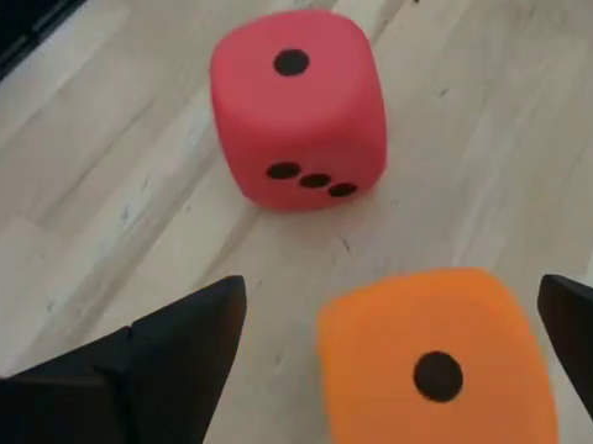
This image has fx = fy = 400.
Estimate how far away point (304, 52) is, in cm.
19.3
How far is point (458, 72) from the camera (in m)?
0.29
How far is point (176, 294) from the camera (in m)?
0.23
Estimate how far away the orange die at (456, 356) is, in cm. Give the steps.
Actual size ≈ 7.7 cm
Edges: (320, 356), (539, 356)
Size in the image = 539 − 320 = 219 px
Distance from the camera = focal length × actual size / size in the image = 400 × 7.7 / 219 = 14.1 cm
